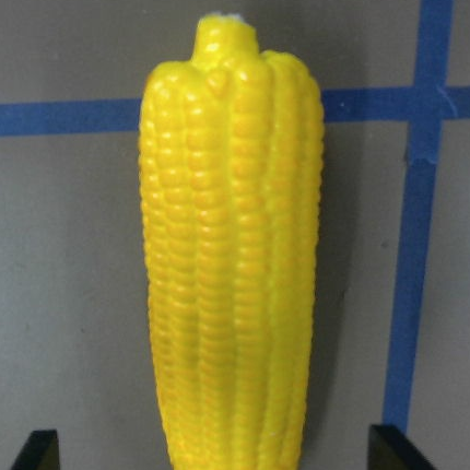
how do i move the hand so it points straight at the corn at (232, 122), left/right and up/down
2 millimeters to the right, 92 millimeters up.
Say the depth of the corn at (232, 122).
About 114 millimeters.
